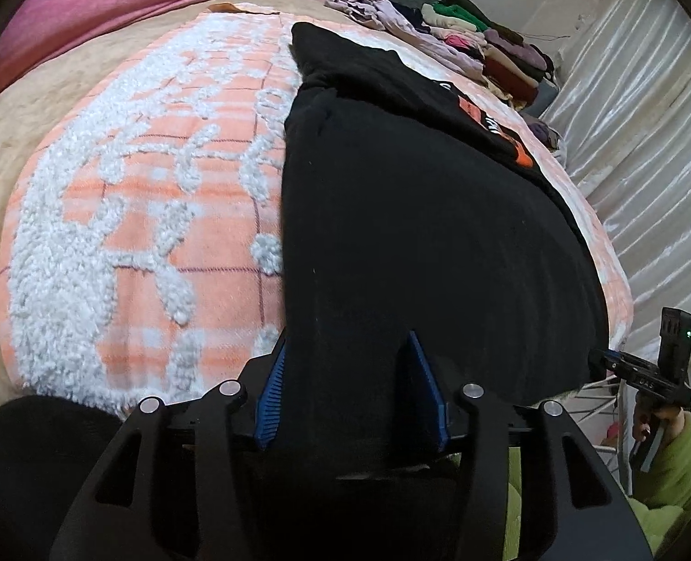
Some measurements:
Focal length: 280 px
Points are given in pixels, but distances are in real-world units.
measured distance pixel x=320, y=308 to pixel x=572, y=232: 0.383 m
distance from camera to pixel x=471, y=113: 0.315 m
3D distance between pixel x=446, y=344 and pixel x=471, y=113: 0.349 m
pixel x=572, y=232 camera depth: 0.293 m
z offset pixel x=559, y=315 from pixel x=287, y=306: 0.076 m
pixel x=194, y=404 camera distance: 0.070 m
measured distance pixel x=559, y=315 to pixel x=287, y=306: 0.216 m
